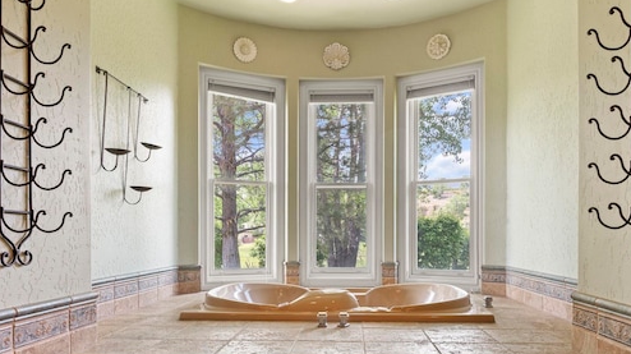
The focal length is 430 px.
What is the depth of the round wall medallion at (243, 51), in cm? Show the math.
Opposite edges: (245, 36), (245, 63)
Real span ≈ 20.9 cm
Span in pixels = 63 - 36 = 27 px
Depth = focal length × real span / span in pixels = 430 × 20.9 / 27 = 332.9 cm
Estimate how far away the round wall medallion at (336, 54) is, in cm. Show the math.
Opposite edges: (336, 42), (336, 71)
Real span ≈ 23.3 cm
Span in pixels = 71 - 42 = 29 px
Depth = focal length × real span / span in pixels = 430 × 23.3 / 29 = 345.5 cm
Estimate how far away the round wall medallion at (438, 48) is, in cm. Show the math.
Opposite edges: (439, 33), (439, 60)
Real span ≈ 20.5 cm
Span in pixels = 60 - 33 = 27 px
Depth = focal length × real span / span in pixels = 430 × 20.5 / 27 = 326.5 cm
